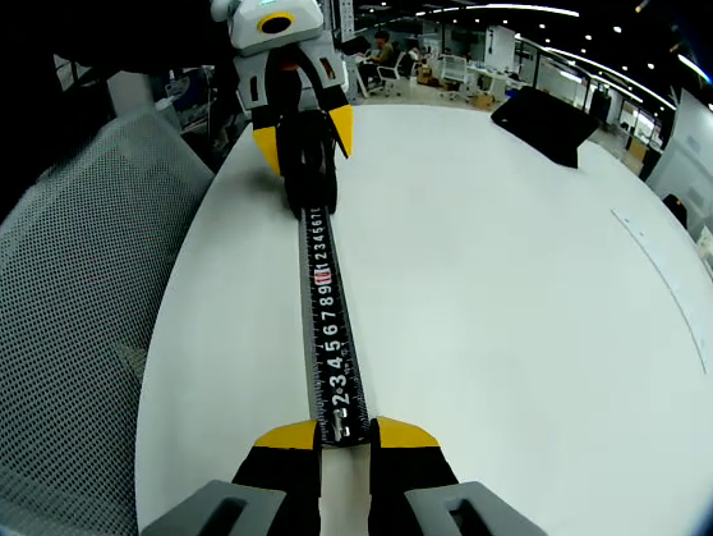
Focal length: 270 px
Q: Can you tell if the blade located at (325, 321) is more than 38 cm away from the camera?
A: no
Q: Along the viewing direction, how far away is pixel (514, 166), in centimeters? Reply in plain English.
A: Roughly 31.5 cm from the viewpoint.
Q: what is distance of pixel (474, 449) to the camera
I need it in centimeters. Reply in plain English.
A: The depth is 10.9 cm.
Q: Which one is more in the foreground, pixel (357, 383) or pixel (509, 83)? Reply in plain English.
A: Pixel (357, 383) is the nearer one.
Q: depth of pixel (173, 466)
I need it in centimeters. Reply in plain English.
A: Depth: 9.7 cm.
